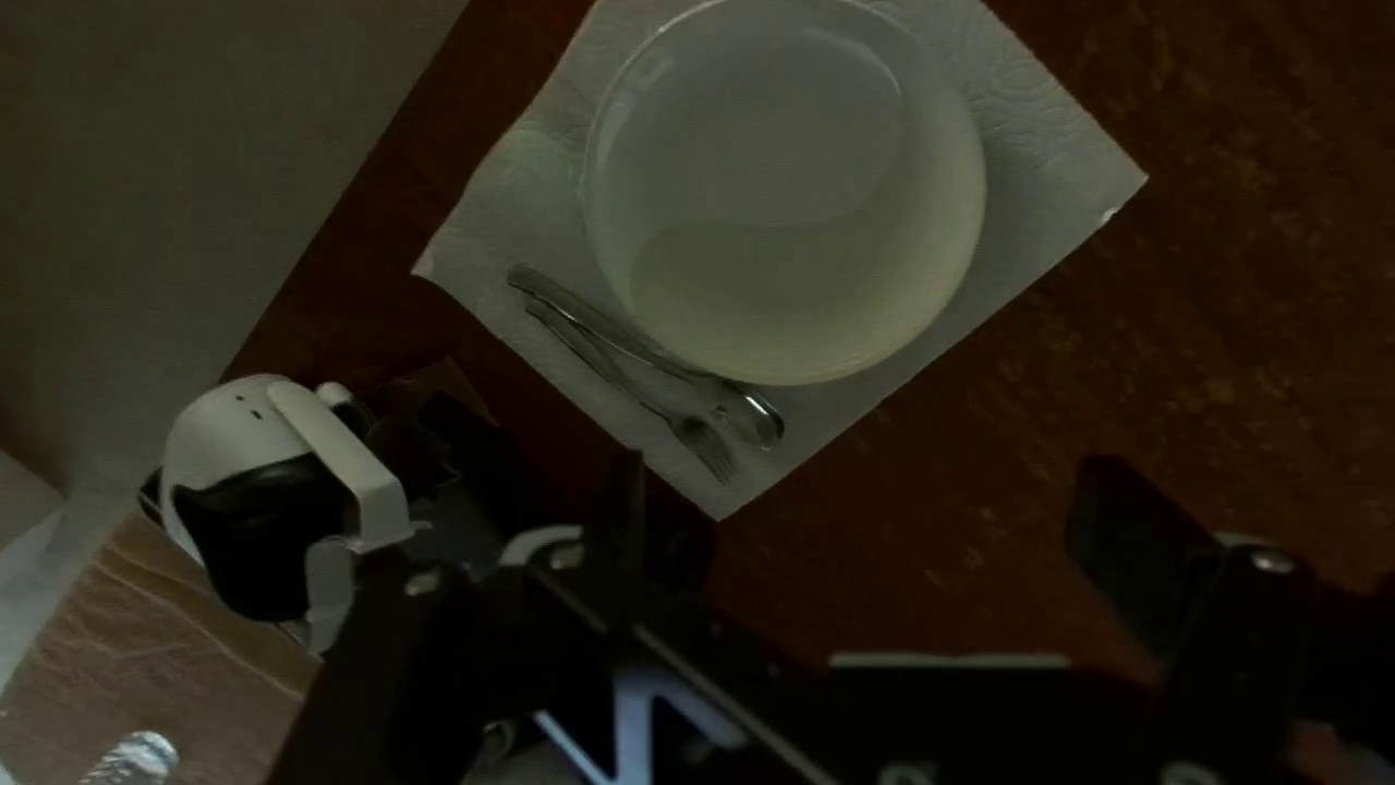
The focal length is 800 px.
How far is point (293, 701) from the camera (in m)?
0.833
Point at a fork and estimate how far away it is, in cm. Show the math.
Pixel: (700, 437)
Edges: (541, 300), (735, 471)
Span in pixels = √((735 − 541)² + (471 − 300)²) = 259 px
Real span ≈ 17.5 cm
Distance = focal length × real span ÷ span in pixels = 800 × 17.5 ÷ 259 = 54.1 cm
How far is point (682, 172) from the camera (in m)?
0.456
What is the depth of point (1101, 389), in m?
0.483
